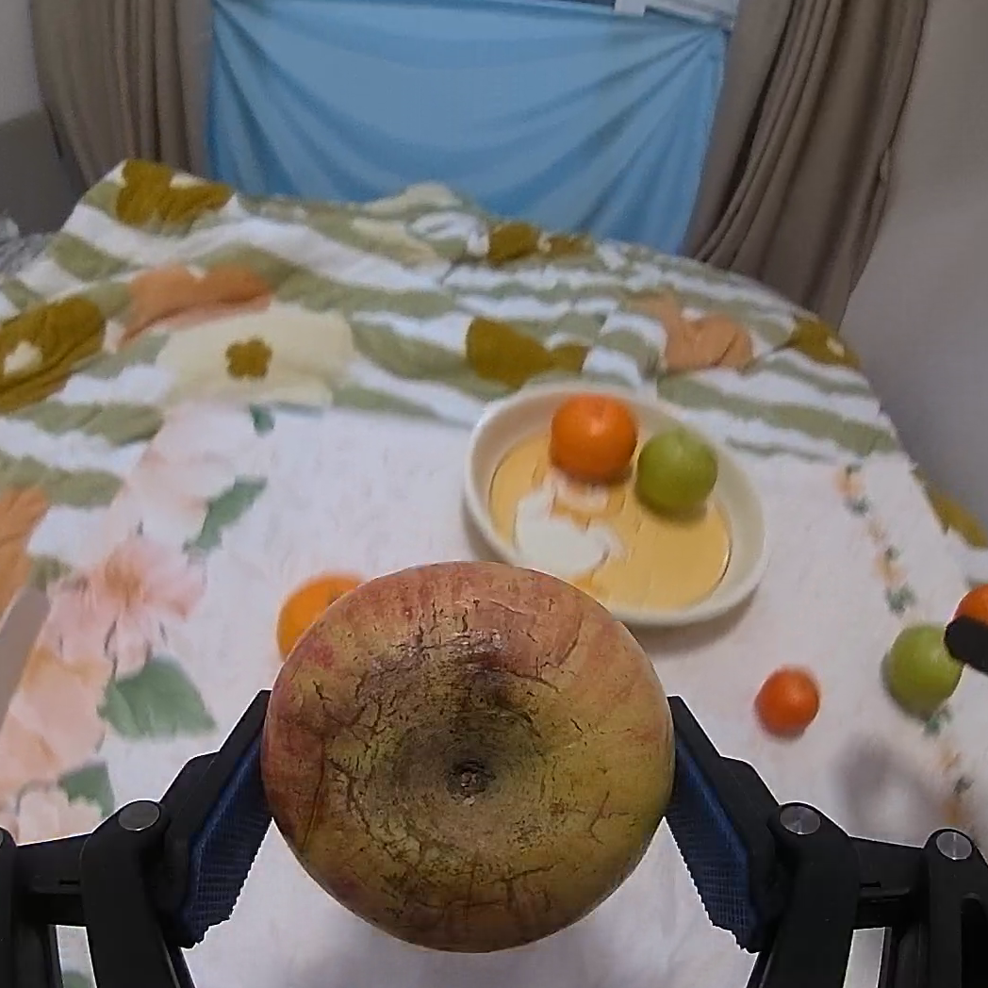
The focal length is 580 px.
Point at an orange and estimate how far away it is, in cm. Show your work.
Position in the image: (594, 430)
Edges: (593, 395), (593, 483)
Apparent size = 483 - 395 = 88 px
Real size ~ 5.7 cm
Distance = focal length * real size / apparent size = 580 * 5.7 / 88 = 37.6 cm
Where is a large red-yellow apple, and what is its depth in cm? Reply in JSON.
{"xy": [468, 740], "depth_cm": 7.8}
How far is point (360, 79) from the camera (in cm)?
108.4
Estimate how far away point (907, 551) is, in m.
0.381
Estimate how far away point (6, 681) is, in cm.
22.9
